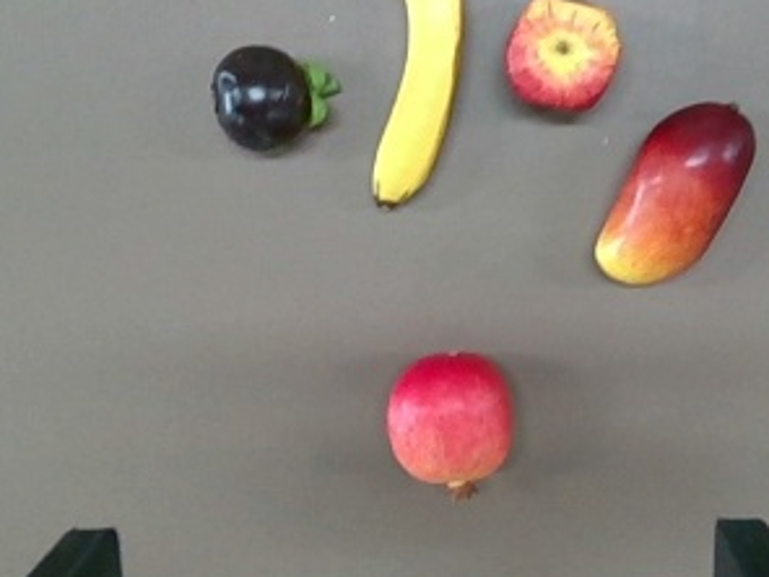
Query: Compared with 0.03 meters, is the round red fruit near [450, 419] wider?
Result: yes
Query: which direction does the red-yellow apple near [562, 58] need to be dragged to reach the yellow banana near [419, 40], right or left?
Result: left
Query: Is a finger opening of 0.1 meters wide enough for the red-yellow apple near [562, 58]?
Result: yes
